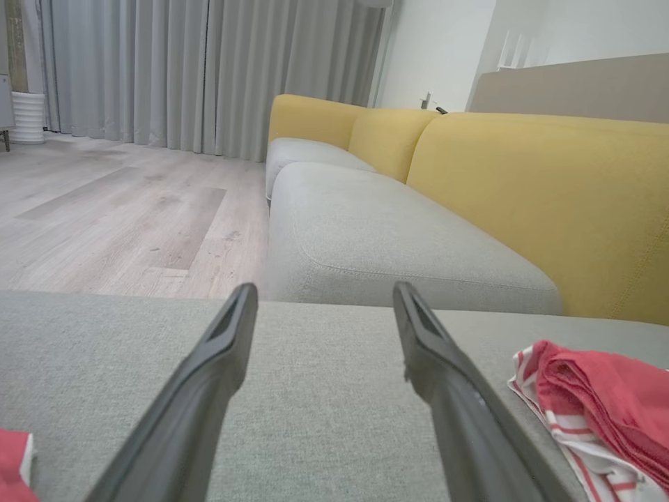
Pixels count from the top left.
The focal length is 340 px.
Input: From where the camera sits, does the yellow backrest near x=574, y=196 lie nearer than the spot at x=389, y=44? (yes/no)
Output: Yes.
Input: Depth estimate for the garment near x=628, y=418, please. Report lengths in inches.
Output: 7.8in.
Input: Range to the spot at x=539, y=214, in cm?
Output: 82.7cm.
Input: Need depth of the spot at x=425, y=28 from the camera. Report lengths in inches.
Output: 90.7in.
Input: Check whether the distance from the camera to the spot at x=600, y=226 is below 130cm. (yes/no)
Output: Yes.
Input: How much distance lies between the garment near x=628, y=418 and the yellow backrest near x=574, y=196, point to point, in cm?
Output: 67.9cm.
